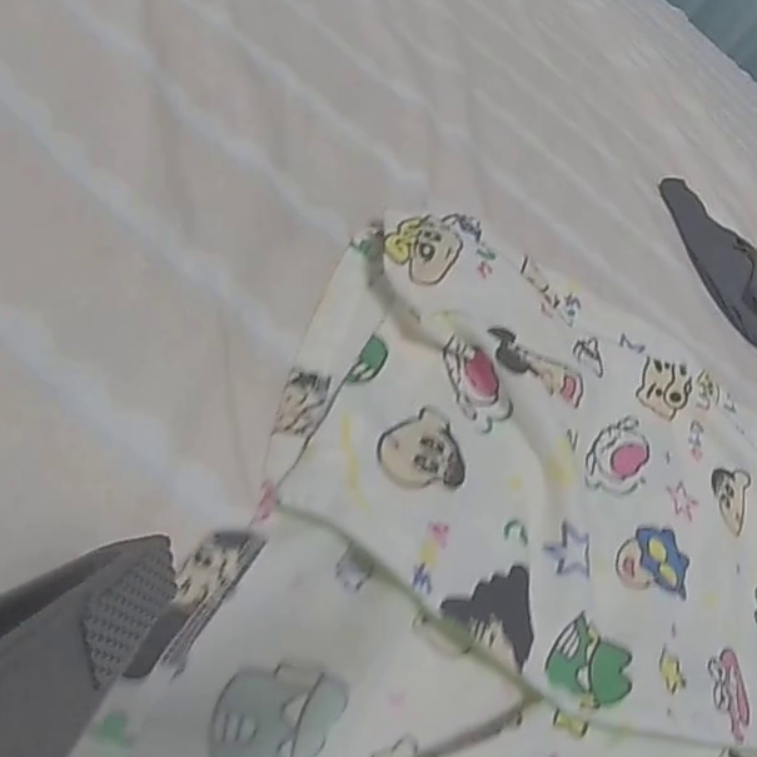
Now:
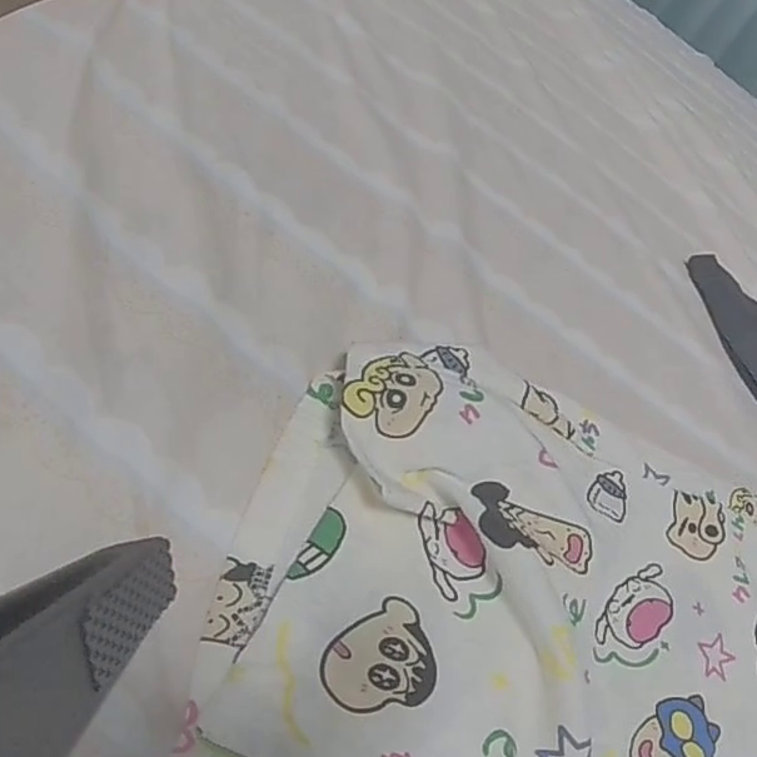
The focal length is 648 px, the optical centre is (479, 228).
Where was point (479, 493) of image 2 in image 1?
[493, 333]
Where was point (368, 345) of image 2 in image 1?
[400, 210]
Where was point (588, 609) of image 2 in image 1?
[580, 442]
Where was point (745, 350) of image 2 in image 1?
[708, 262]
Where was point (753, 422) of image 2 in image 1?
[715, 322]
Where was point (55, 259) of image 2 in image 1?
[136, 123]
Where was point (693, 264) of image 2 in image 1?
[665, 186]
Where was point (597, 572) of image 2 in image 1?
[586, 411]
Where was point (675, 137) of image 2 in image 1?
[651, 78]
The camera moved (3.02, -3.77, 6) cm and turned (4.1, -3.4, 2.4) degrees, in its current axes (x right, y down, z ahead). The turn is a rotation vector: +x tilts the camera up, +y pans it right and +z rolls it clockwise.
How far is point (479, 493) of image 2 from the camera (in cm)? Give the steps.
Match in image 1: (493, 333)
Lens distortion: too large to triangulate
Estimated depth ~ 27.4 cm
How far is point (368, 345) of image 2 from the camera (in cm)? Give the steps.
Match in image 1: (400, 210)
Lens distortion: small
Without the rotation = (400, 210) rotated by (-4.1, 3.4, -2.4) degrees = (439, 259)
Shift in y = 259 - 345 = -86 px
Pixels from centre = 259 - 228 = 31 px
Depth = (focal length * move down - pixels from centre * move ahead) / shift = (648 * (-3.77) - 31 * 6) / (-86) = (-2442.96 - 186) / (-86) = -2628.96 / (-86) = 30.6 cm
